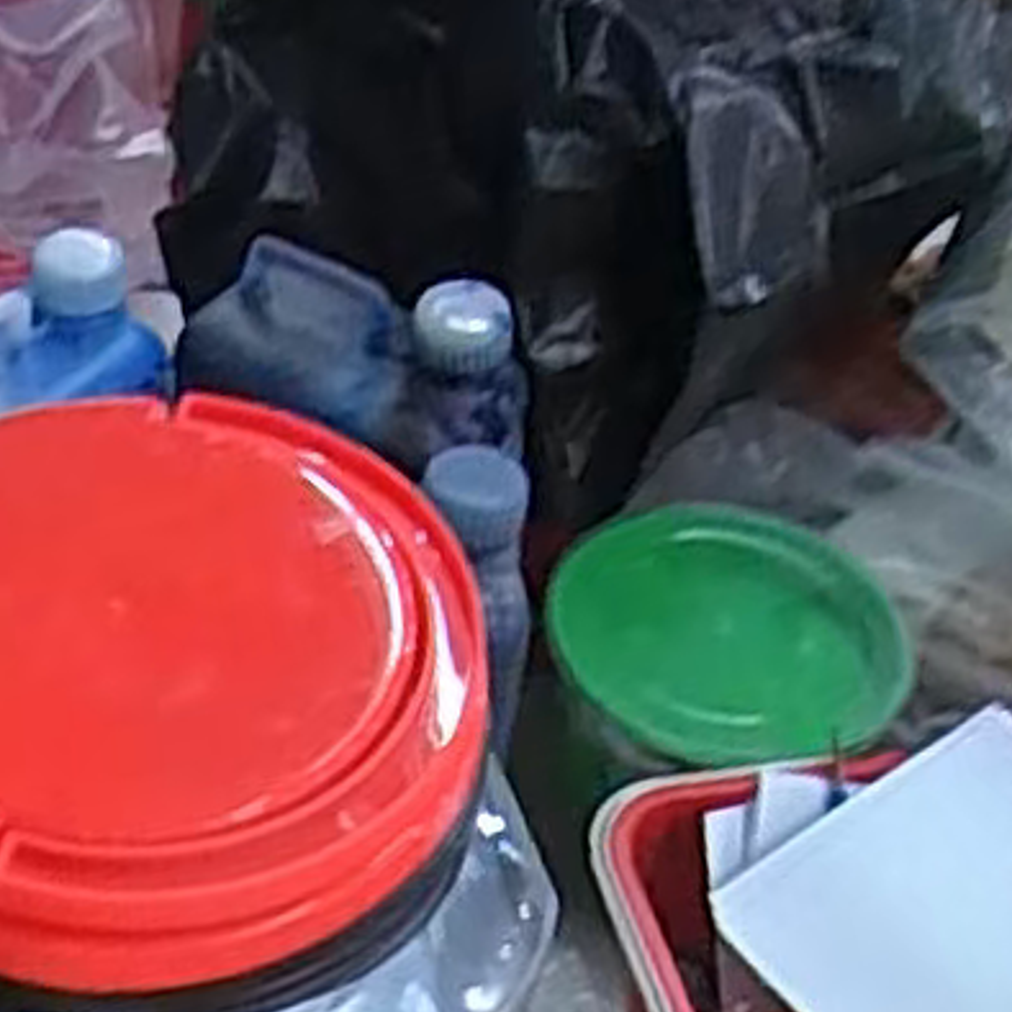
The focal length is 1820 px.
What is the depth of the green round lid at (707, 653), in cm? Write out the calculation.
Edge pixels: (543, 632), (906, 632)
Actual size: about 11.9 cm
Size in pixels = 906 - 543 = 363 px
Distance = focal length * actual size / size in pixels = 1820 * 11.9 / 363 = 59.7 cm
